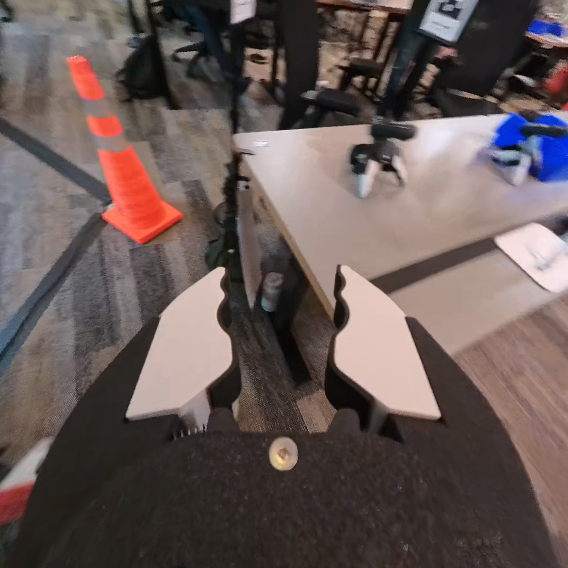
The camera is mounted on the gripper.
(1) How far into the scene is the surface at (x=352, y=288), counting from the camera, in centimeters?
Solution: Depth: 10.7 centimeters.
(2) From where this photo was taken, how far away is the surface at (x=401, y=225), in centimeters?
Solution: Its depth is about 61.2 centimeters.
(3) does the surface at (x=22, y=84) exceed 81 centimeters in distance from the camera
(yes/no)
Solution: yes
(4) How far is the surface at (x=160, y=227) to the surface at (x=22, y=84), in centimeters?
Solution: roughly 194.9 centimeters
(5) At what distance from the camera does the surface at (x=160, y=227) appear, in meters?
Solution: Estimated at 1.325 meters.
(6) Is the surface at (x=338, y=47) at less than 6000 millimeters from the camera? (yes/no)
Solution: yes
